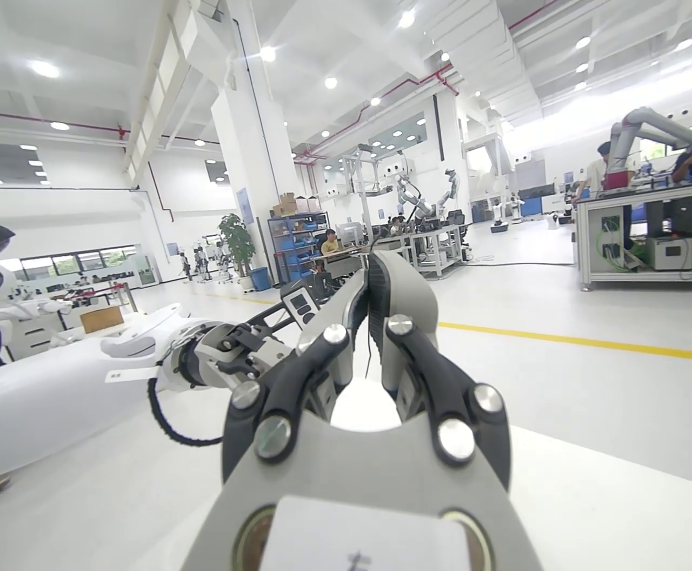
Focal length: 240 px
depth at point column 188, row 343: 25.2 centimeters
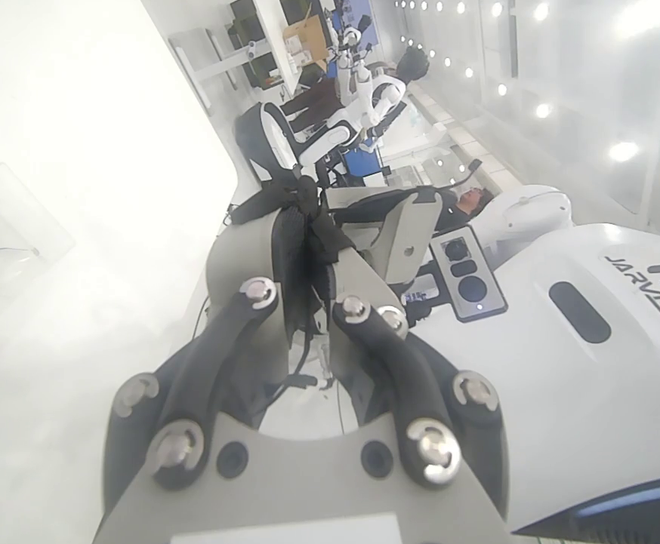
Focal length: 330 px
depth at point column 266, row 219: 11.7 centimeters
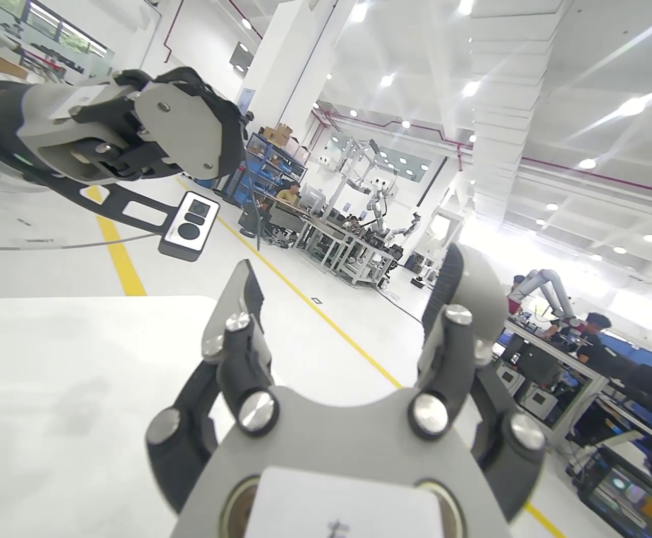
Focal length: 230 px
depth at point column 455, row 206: 736.2 centimeters
